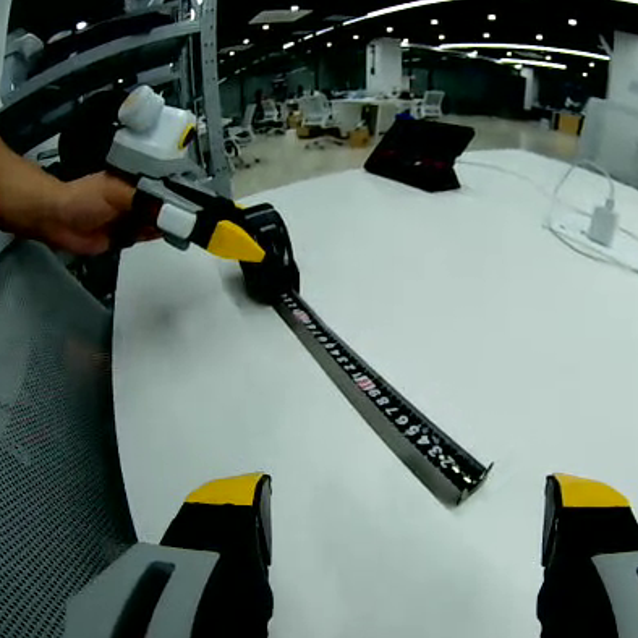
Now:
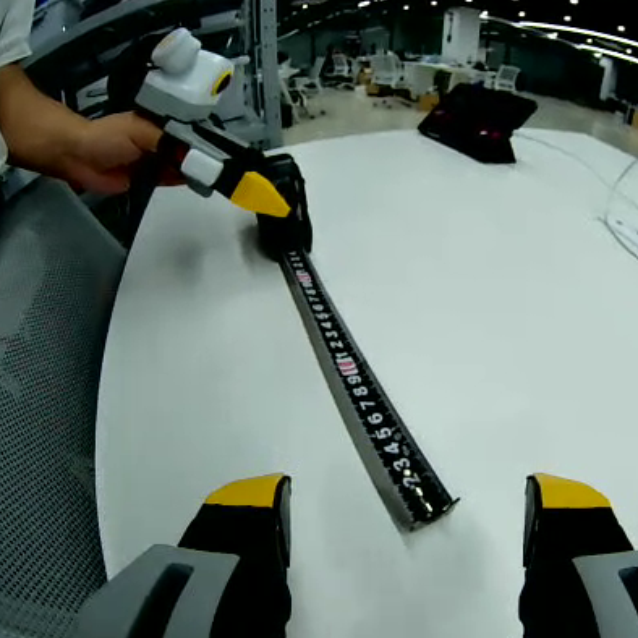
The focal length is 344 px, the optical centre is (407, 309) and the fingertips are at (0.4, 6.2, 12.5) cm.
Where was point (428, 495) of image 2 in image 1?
[464, 469]
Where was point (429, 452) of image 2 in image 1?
[453, 439]
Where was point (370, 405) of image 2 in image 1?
[394, 410]
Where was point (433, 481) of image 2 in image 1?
[465, 457]
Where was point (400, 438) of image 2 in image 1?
[428, 430]
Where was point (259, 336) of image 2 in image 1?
[272, 372]
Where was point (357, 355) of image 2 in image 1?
[370, 373]
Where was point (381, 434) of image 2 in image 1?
[411, 432]
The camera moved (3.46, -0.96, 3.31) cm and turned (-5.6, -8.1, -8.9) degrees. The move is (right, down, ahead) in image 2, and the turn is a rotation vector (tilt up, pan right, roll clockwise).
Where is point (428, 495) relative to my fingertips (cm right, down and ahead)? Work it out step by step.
Same point in image 1: (464, 469)
Lens distortion: noticeable, but triangulation still works here
Corrected for the turn = (464, 469) rotated by (5.6, 8.1, 8.9) degrees = (489, 444)
Parallax in x = 489 - 428 = 61 px
Pixels from centre = 489 - 407 = 82 px
Depth = (focal length * move right - pixels from centre * move ahead) / parallax = (344 * 3.46 - 82 * 3.31) / 61 = (1190.24 - 271.42) / 61 = 918.82 / 61 = 15.1 cm
Right of the camera ≈ 1.0 cm
Down from the camera ≈ 9.1 cm
Offset = (right, down, depth) - fingertips = (1.0, 9.1, 15.1) - (0.4, 6.2, 12.5) = (0.6, 2.9, 2.6) cm
Is that point where the fingertips would close? no
